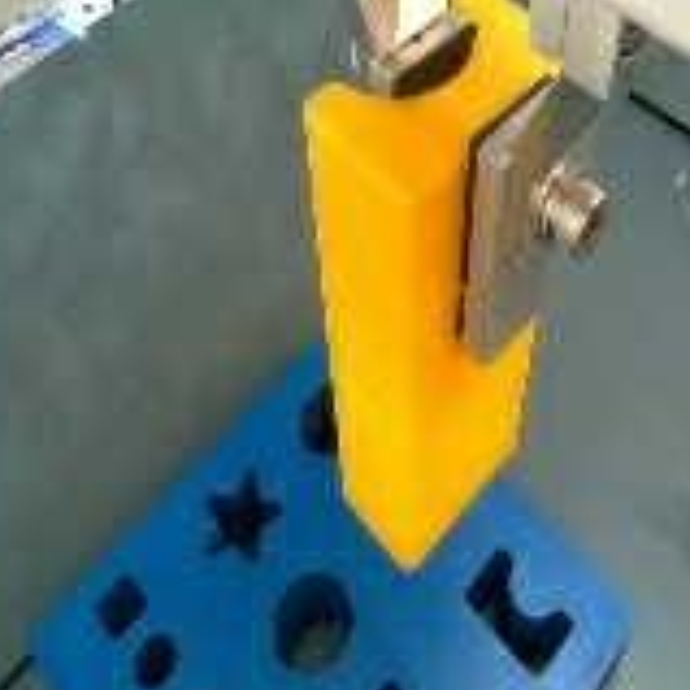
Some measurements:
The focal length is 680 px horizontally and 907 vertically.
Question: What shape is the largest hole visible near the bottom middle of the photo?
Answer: Round, like a circle

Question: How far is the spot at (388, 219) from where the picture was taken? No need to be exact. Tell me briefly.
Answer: It's roughly 5in from the lens.

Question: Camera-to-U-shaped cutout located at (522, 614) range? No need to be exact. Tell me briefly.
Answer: Somewhere near 13in.

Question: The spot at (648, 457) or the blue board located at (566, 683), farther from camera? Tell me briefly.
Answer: The spot at (648, 457), I'd say.

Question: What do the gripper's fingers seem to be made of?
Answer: They seem to be mostly made of metal.

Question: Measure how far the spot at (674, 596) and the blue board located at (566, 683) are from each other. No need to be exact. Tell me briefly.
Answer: Roughly 4in.

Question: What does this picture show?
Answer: A gripper with metal fingers holds a yellow block above a blue board with variously shaped holes, on a grey surface.

